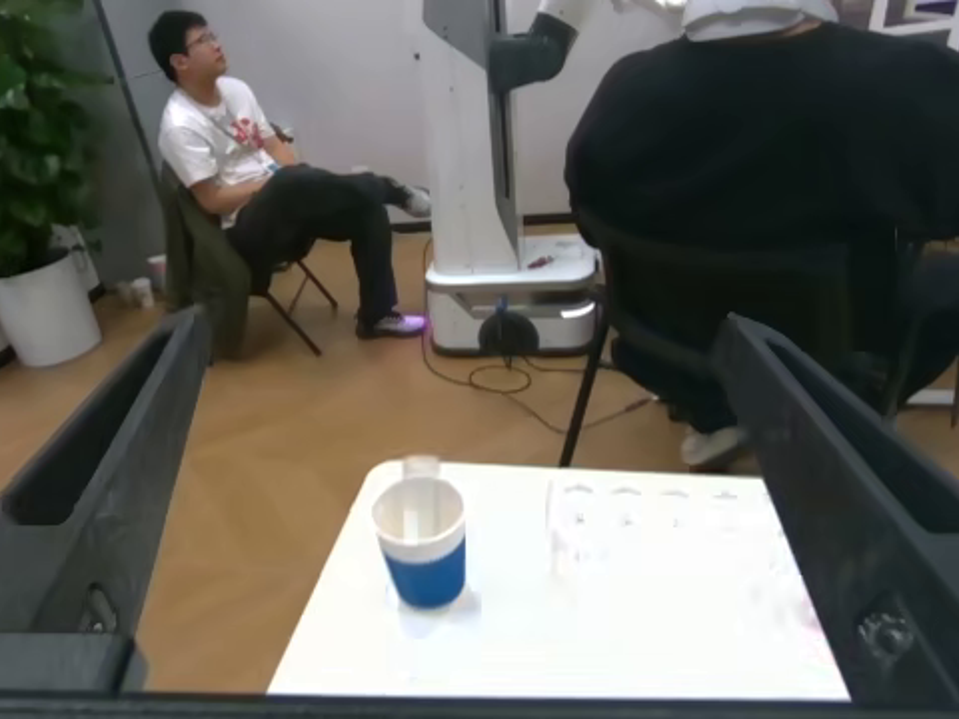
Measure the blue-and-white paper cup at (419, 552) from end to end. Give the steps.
True size ≈ 10.1 cm
Edges: (419, 480), (419, 608)
Size in pixels = 608 − 480 = 128 px
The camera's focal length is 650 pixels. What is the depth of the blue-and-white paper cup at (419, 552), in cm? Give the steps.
Distance = focal length × true size ÷ size in pixels = 650 × 10.1 ÷ 128 = 51.3 cm
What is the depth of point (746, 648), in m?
0.460
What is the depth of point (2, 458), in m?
2.145
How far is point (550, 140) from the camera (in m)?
3.185
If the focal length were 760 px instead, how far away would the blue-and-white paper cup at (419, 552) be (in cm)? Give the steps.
Distance = focal length × true size ÷ size in pixels = 760 × 10.1 ÷ 128 = 60.0 cm
